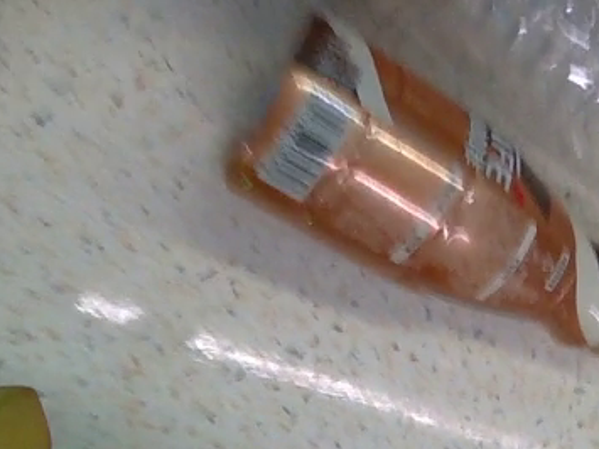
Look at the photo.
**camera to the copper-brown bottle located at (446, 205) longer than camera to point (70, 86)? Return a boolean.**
false

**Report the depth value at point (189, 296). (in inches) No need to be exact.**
Somewhere near 9 inches.

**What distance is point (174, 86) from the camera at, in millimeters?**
It's about 227 millimeters away.

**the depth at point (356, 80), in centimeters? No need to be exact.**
The depth is 17 centimeters.

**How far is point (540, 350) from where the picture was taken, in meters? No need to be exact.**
Point (540, 350) sits about 0.24 meters away.

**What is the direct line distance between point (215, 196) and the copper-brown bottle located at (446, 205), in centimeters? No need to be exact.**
Somewhere around 9 centimeters.

